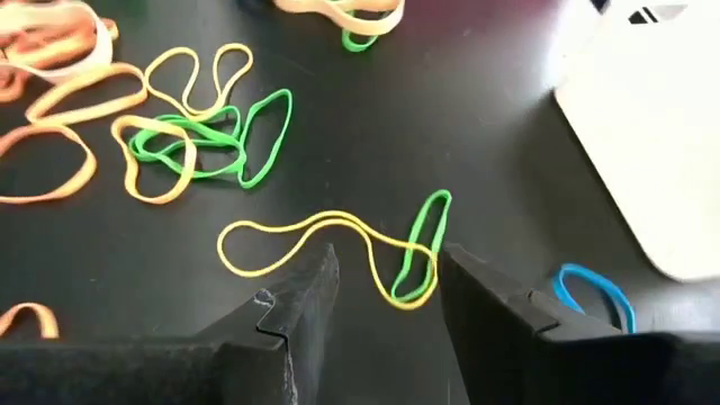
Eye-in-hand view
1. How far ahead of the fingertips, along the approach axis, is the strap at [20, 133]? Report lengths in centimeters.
13.2 cm
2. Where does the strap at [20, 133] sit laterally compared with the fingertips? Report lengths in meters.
left by 0.223 m
